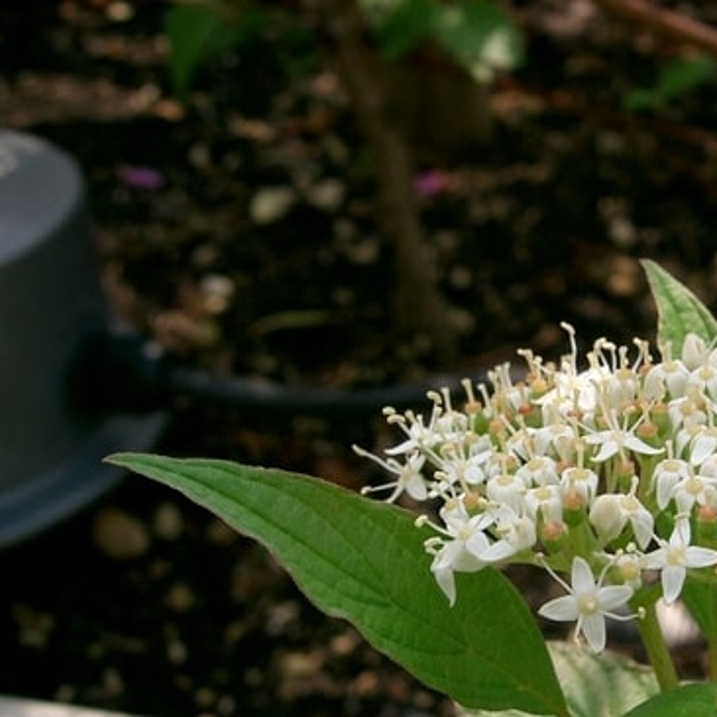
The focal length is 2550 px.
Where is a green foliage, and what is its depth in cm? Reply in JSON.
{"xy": [380, 580], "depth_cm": 25.4}
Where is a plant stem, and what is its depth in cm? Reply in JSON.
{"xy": [657, 649], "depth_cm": 26.8}
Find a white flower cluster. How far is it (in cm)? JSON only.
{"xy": [641, 484], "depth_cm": 27.0}
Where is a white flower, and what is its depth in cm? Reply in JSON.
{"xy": [586, 604], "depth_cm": 25.7}
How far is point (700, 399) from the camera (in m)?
0.262
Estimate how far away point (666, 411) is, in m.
0.262
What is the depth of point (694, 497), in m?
0.254
